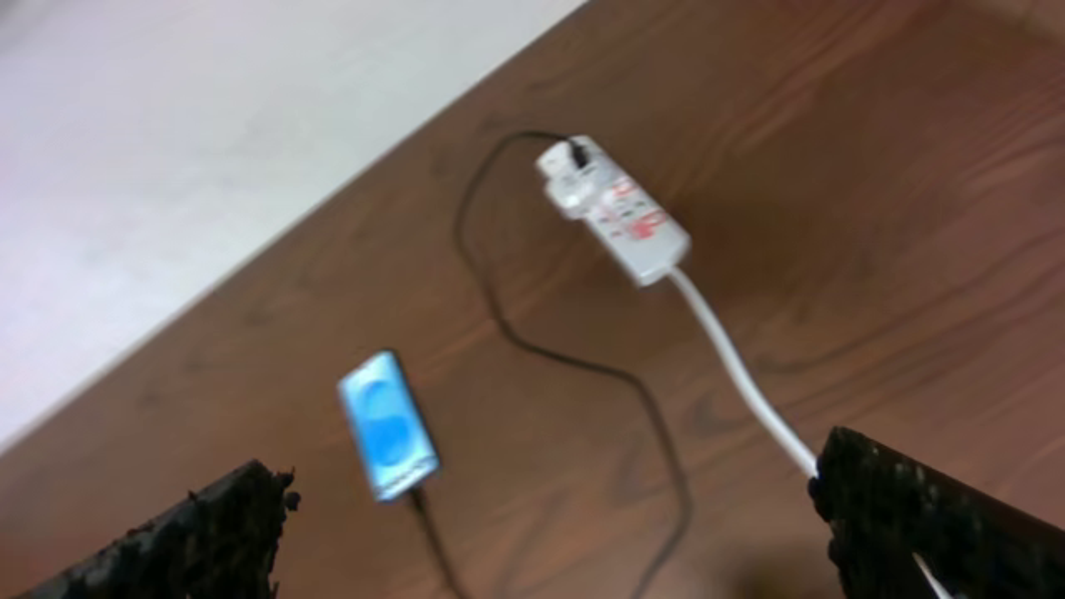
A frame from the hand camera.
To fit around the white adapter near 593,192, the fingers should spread 7 centimeters.
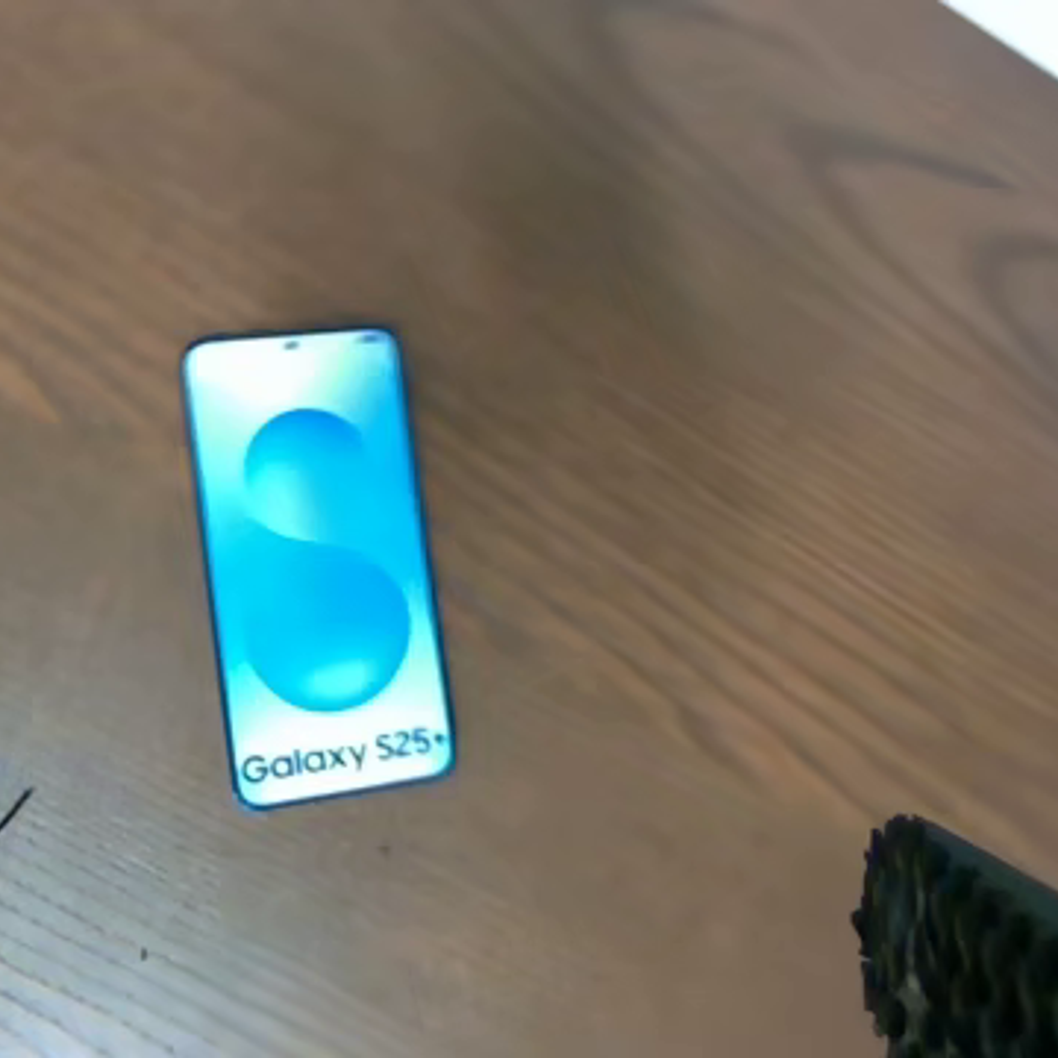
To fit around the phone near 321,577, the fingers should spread 7 centimeters.
